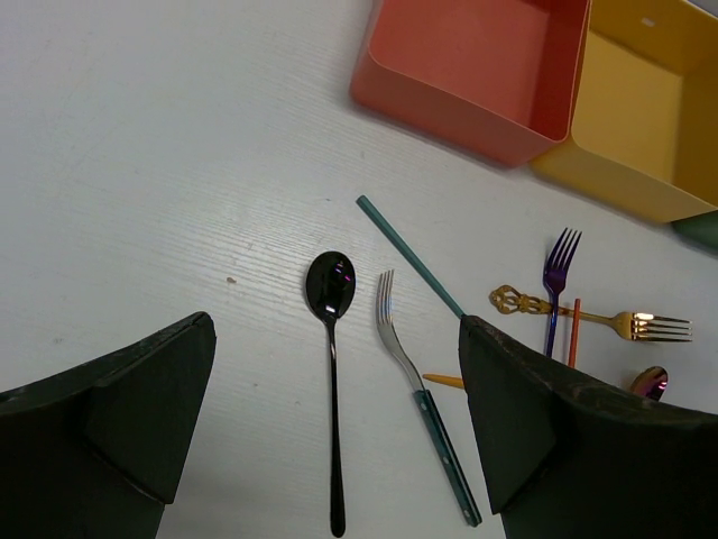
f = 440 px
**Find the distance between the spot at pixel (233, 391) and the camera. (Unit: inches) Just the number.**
12.6

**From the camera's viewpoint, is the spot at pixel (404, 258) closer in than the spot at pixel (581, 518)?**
no

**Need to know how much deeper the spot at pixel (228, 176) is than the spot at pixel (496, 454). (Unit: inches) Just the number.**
9.2

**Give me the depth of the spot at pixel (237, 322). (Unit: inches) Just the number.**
12.9

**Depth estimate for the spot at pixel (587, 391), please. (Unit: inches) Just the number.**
3.2

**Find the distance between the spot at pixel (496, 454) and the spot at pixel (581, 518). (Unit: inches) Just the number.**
1.5

